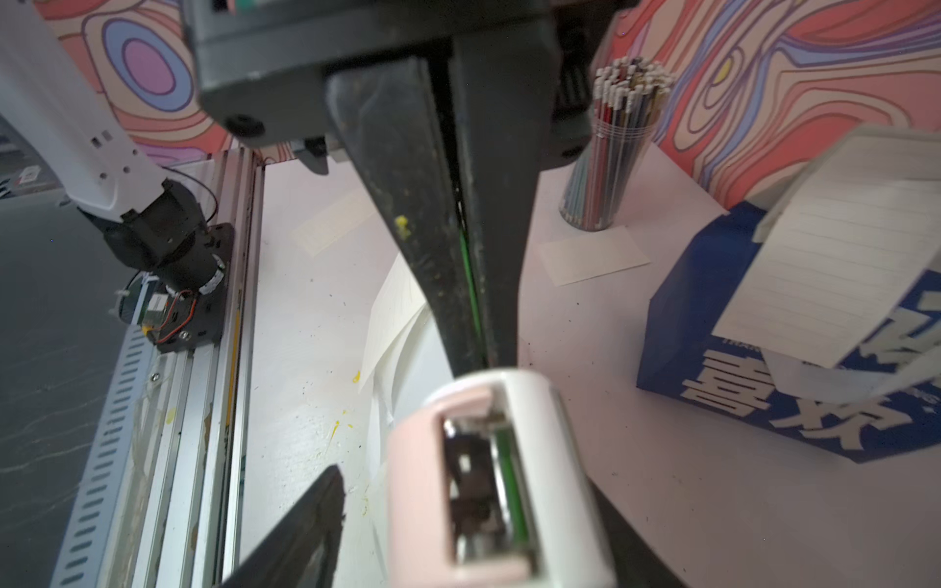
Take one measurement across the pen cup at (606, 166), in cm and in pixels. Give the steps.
Real size: about 14.2 cm
Edges: (581, 229), (623, 127)
Size in the image = sqrt((623 - 581)^2 + (229 - 127)^2) = 110 px
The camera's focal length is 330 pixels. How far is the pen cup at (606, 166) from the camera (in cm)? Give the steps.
Distance from the camera = focal length * real size / size in the image = 330 * 14.2 / 110 = 42.6 cm
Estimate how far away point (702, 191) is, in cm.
54.0
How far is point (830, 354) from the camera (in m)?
0.224
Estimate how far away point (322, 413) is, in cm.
35.9
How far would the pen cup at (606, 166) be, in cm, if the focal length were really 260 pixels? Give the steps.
Distance from the camera = focal length * real size / size in the image = 260 * 14.2 / 110 = 33.6 cm
